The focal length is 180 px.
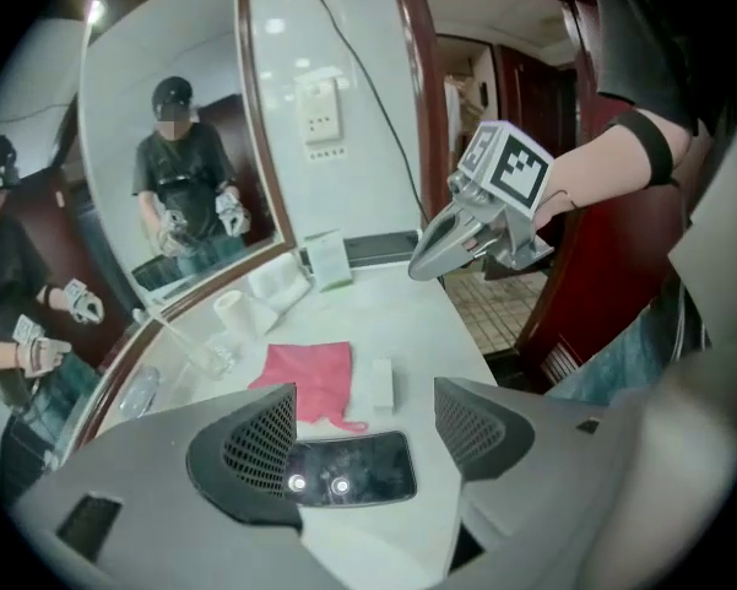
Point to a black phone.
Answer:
[352,466]

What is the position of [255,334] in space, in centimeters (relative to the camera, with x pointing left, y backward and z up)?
(23.8, -35.0, -8.5)

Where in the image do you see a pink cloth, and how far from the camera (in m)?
(307, 378), 0.261 m

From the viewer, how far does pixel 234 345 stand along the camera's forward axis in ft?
1.13

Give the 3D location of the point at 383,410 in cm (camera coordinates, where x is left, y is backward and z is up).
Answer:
(-2.0, -22.4, -15.4)

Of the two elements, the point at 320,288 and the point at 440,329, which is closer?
the point at 440,329

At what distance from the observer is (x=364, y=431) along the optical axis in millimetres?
205

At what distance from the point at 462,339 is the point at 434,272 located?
0.16 m

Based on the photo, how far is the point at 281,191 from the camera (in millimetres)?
400

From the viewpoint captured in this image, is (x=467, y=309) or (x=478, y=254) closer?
(x=478, y=254)

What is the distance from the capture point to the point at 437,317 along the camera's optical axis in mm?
350

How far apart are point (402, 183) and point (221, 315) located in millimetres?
499

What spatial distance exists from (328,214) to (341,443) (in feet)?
1.55

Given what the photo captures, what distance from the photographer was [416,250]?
0.24m

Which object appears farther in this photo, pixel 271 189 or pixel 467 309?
pixel 467 309

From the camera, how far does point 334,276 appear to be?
18.36 inches

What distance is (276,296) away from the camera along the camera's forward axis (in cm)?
42.1

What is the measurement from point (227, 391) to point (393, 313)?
35.1cm

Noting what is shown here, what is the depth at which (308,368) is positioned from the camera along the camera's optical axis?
0.915 feet
